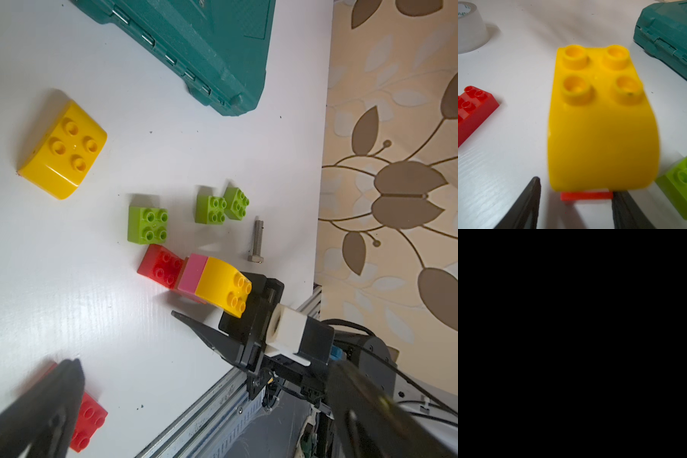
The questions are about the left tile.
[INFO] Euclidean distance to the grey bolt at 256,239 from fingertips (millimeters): 327
